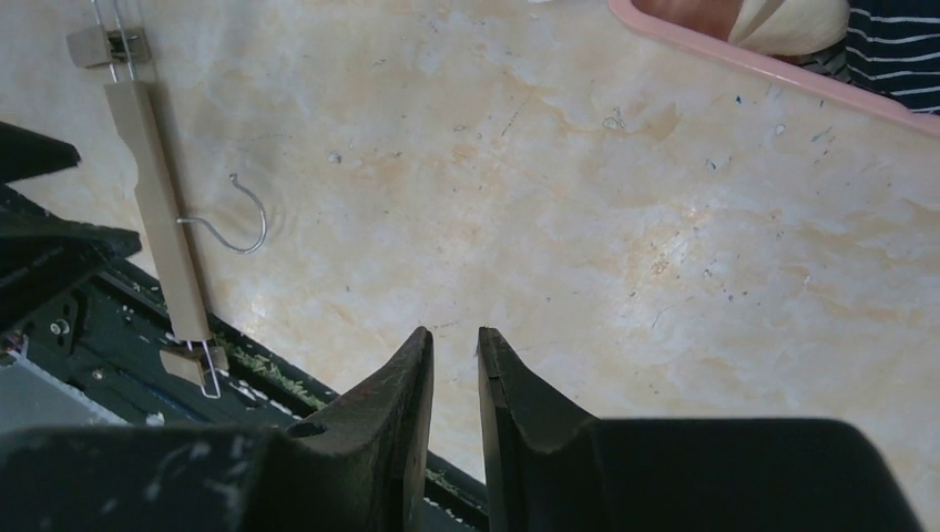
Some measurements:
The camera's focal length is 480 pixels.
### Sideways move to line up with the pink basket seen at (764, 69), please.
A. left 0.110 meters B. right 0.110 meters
B

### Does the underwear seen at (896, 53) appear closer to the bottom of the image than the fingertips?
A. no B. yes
A

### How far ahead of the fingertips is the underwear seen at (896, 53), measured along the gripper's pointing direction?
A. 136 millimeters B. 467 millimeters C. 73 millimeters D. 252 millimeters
C

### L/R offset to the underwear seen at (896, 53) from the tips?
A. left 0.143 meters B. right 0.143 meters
B

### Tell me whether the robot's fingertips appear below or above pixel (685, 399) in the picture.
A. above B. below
A

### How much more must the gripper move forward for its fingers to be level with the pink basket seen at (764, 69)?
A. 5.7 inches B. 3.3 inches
B

